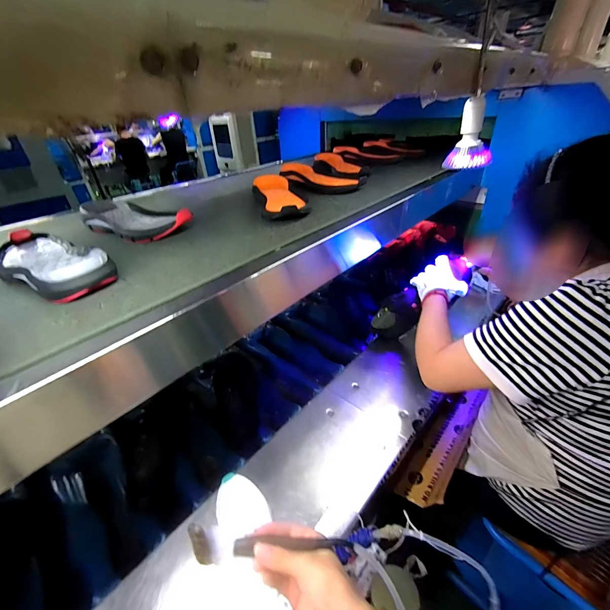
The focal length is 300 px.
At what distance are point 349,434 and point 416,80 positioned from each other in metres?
0.676

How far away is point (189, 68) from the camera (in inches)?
8.36

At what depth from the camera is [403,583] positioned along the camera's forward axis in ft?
1.647

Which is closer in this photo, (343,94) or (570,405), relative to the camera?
(343,94)

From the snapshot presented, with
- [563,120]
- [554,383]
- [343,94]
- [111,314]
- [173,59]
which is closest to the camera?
[173,59]

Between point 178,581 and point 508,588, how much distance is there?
0.869 meters

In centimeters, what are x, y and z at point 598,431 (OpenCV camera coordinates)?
(45.4, 19.6, 47.1)

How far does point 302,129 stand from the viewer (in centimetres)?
144.7

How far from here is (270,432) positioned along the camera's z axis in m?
0.773

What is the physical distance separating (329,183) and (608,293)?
681 millimetres

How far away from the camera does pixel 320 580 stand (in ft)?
0.967

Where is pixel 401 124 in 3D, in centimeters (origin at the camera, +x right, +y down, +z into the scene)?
(37.8, -71.0, 119.8)

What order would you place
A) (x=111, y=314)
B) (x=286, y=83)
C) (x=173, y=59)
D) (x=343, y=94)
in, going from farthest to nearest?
(x=111, y=314)
(x=343, y=94)
(x=286, y=83)
(x=173, y=59)

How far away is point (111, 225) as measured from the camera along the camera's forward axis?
2.192 feet

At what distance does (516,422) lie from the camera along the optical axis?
57.4cm

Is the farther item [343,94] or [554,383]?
[554,383]

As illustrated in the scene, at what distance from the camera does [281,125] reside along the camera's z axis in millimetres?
1505

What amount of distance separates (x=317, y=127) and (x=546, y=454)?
1.442 meters

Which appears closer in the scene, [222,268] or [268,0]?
[222,268]

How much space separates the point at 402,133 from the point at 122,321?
126.9 cm

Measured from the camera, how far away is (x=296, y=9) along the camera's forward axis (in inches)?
31.95

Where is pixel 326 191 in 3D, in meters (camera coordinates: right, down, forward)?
(0.059, -0.316, 0.849)

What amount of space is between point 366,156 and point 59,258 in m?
1.057
